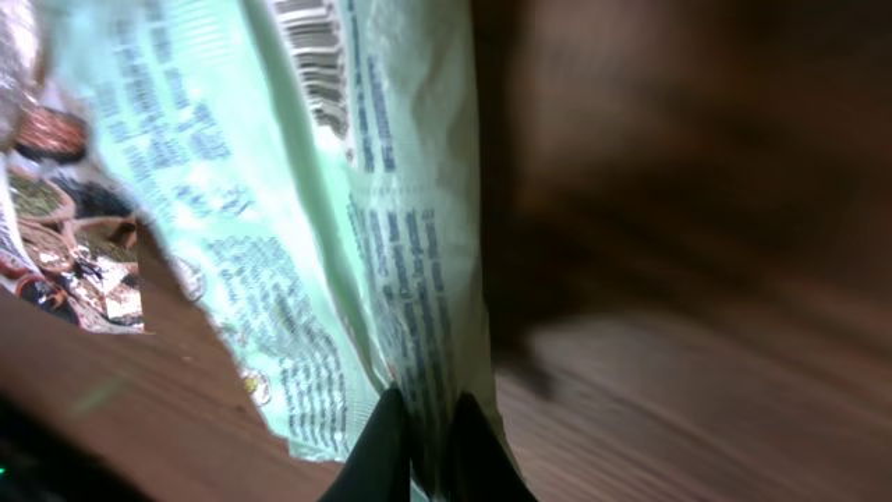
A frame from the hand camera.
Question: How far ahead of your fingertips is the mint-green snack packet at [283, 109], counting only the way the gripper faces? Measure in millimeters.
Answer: Approx. 17 mm.

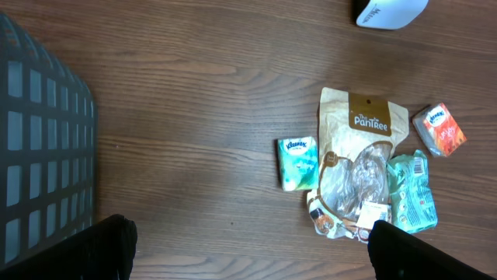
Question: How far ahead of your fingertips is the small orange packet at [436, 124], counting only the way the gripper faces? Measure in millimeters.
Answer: Approx. 301 mm.

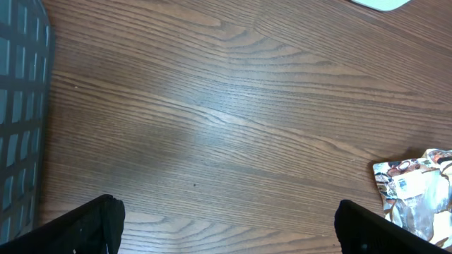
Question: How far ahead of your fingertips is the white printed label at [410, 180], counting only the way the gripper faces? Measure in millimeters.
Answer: Approx. 229 mm.

